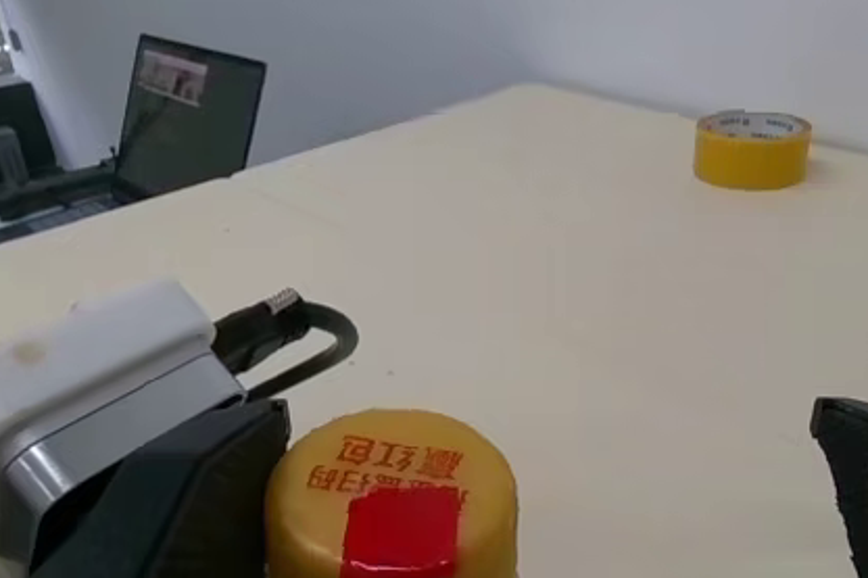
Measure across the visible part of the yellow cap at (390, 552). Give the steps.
True size ~ 2.7 cm
Endpoints: (268, 552), (516, 552)
Apparent size = 516 - 268 = 248 px
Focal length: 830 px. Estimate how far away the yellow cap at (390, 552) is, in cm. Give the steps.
Distance from the camera = focal length * true size / apparent size = 830 * 2.7 / 248 = 9.0 cm
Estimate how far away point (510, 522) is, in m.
0.09
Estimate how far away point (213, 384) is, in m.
0.14
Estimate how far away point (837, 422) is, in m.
0.10
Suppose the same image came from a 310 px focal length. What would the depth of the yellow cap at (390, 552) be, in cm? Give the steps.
Distance from the camera = focal length * true size / apparent size = 310 * 2.7 / 248 = 3.4 cm
